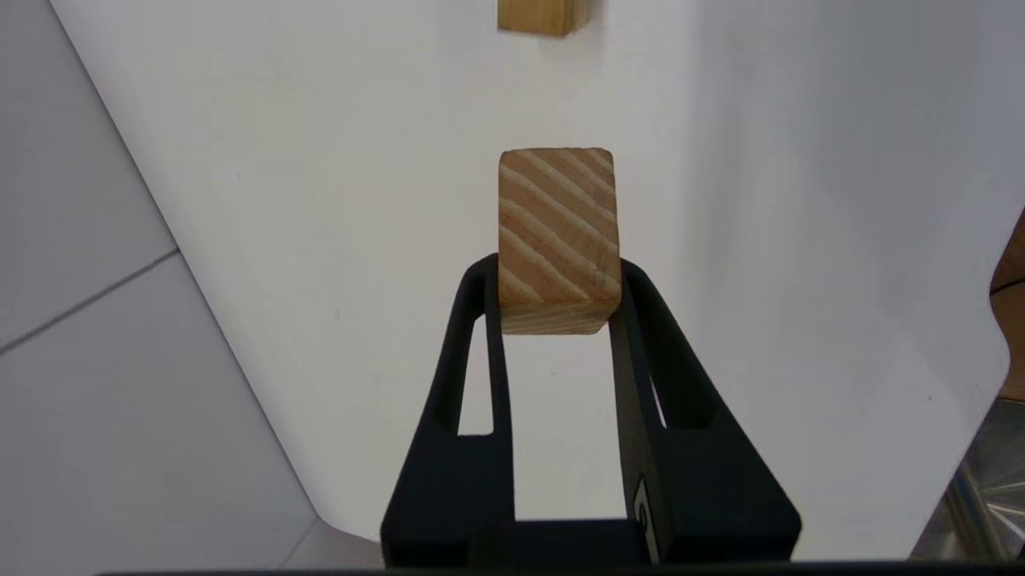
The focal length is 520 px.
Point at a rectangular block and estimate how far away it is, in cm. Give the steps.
Location: (558, 232)
Edges: (559, 148), (559, 334)
Span in the image = 334 - 148 = 186 px
Actual span ~ 4.3 cm
Depth = focal length * actual span / span in the image = 520 * 4.3 / 186 = 12.0 cm
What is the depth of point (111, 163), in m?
0.406
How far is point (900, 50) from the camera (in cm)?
21.2
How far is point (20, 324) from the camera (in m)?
0.362
